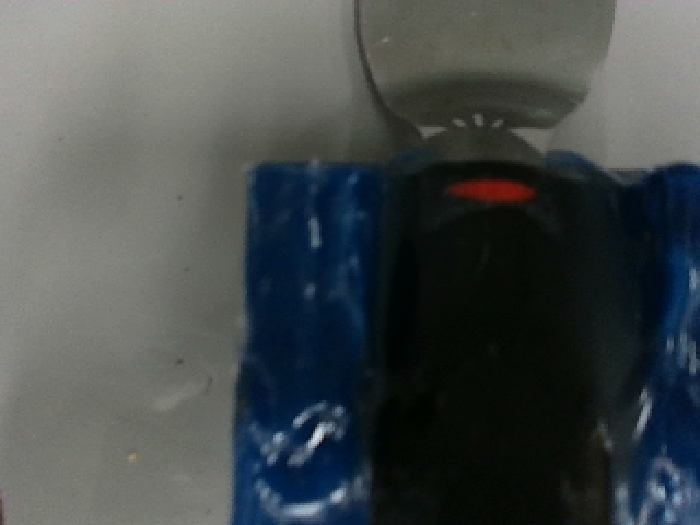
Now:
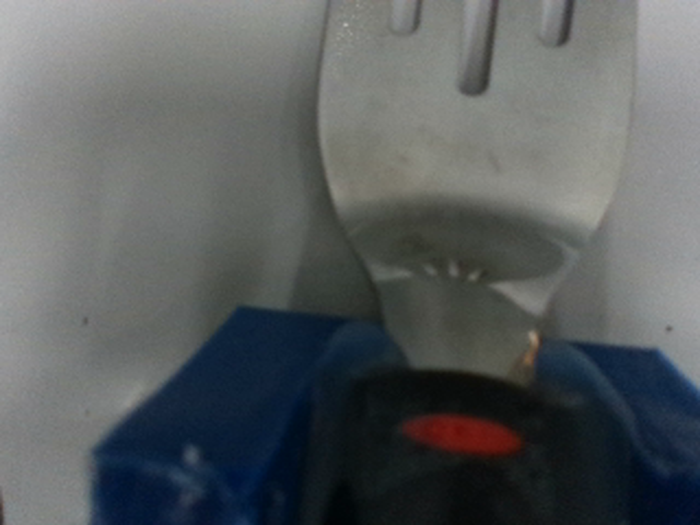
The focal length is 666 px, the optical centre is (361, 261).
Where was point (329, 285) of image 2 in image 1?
[373, 152]
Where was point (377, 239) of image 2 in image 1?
[411, 108]
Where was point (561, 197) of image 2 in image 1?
[557, 67]
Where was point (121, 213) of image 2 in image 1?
[205, 104]
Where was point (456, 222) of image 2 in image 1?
[473, 91]
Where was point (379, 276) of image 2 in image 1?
[414, 135]
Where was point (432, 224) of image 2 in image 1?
[454, 94]
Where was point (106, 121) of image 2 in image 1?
[189, 33]
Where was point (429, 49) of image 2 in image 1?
out of view
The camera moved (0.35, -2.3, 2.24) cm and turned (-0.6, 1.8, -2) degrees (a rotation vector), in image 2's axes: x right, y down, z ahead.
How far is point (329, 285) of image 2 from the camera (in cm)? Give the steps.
In image 1: (373, 152)
Lens distortion: small
With the camera's turn undone = (373, 152) rotated by (0.6, -1.8, 2) degrees = (356, 145)
Parallax in y = 145 - 285 = -140 px
Pixels from centre = 145 - 261 = -116 px
Depth = (focal length * move down - pixels from centre * move ahead) / parallax = (666 * (-2.3) - (-116) * 2.24) / (-140) = (-1531.8 - (-259.84)) / (-140) = -1271.96 / (-140) = 9.1 cm
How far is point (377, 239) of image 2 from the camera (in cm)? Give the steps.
In image 1: (411, 108)
Lens distortion: small
With the camera's turn undone = (411, 108) rotated by (0.6, -1.8, 2) degrees = (396, 102)
Parallax in y = 102 - 239 = -137 px
Pixels from centre = 102 - 261 = -159 px
Depth = (focal length * move down - pixels from centre * move ahead) / parallax = (666 * (-2.3) - (-159) * 2.24) / (-137) = (-1531.8 - (-356.16)) / (-137) = -1175.64 / (-137) = 8.6 cm
